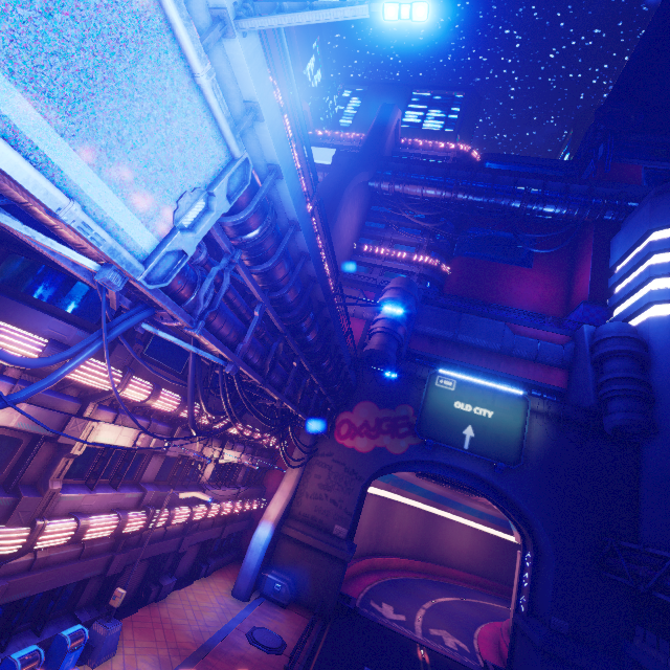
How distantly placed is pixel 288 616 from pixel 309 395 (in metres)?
13.3

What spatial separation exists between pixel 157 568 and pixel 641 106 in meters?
79.7

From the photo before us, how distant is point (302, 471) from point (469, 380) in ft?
48.4

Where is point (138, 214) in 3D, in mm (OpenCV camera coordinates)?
(-2959, -1823, 5051)

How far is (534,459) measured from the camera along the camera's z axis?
79.9ft

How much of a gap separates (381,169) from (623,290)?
102ft

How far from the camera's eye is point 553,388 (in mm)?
28109

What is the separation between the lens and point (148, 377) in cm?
1266

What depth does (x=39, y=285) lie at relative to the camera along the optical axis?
10.0 meters

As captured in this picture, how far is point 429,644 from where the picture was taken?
24156 mm

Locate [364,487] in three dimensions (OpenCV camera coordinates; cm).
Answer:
(245, 1250, 2750)

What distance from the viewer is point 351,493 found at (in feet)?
82.4

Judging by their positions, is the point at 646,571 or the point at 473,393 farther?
the point at 473,393

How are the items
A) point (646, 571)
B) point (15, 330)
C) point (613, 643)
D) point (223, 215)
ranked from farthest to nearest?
point (613, 643), point (646, 571), point (15, 330), point (223, 215)

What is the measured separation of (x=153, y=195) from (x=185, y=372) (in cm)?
1177

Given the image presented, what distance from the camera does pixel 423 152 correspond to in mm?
51688

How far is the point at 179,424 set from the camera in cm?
1523

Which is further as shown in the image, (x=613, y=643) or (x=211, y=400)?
(x=613, y=643)

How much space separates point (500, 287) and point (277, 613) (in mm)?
39489

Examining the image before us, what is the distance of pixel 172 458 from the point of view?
646 inches

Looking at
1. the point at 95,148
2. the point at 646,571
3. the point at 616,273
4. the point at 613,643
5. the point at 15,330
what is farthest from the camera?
the point at 616,273

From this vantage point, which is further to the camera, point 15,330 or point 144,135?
point 15,330

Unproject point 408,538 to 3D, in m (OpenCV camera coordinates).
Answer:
(10.07, 27.77, 45.69)
